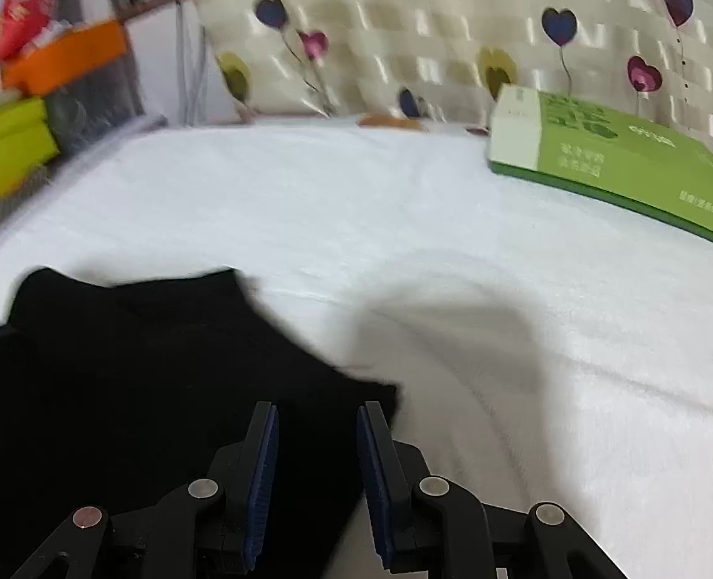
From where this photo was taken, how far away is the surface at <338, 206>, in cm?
25.6

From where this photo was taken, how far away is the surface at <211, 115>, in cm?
57.9

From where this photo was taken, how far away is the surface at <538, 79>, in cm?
35.8

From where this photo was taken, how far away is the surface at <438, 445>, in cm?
13.4

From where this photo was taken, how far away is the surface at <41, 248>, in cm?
26.9

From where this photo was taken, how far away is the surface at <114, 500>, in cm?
11.2

